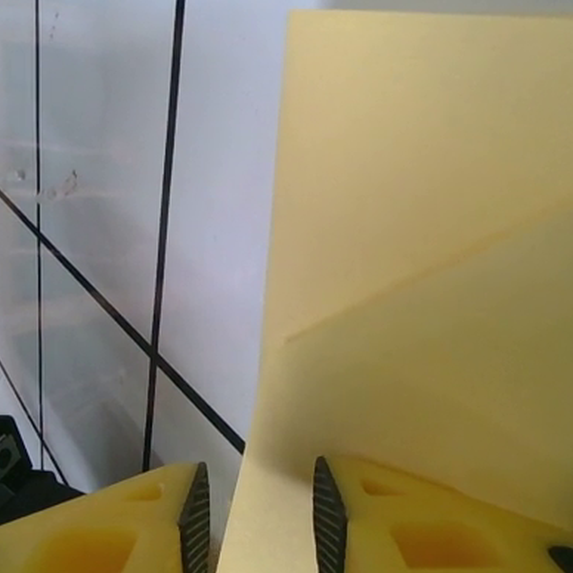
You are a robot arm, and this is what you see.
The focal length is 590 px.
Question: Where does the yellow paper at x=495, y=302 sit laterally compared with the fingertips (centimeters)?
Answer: Right 2.8 cm

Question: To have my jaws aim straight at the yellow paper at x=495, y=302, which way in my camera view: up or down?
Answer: Up

